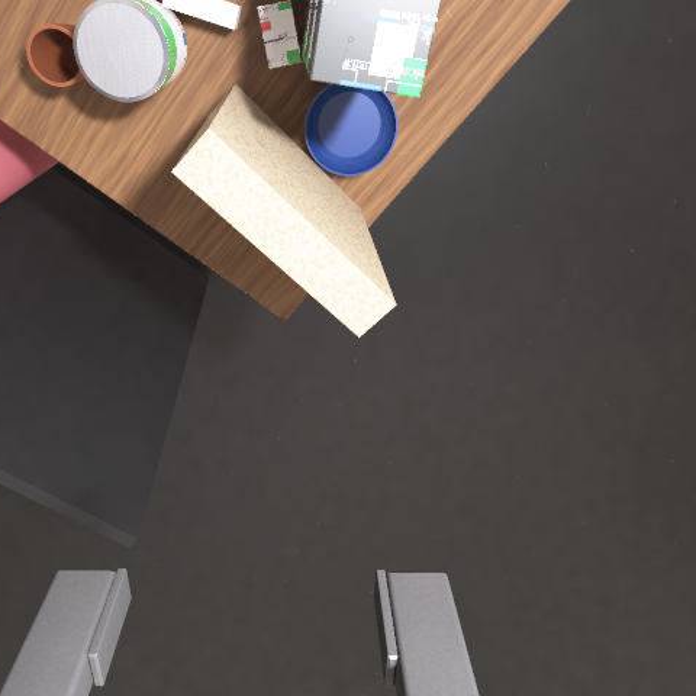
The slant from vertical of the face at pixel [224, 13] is 90°.
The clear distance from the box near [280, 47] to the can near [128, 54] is 7 cm.
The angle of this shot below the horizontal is 60°.
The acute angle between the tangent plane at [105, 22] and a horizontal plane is 0°.
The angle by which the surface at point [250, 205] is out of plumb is 90°.
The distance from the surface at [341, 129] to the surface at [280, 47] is 11 cm.
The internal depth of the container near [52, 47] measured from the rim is 6 cm.
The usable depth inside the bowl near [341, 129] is 2 cm.
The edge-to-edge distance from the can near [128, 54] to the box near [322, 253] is 4 cm.
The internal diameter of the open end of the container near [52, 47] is 4 cm.
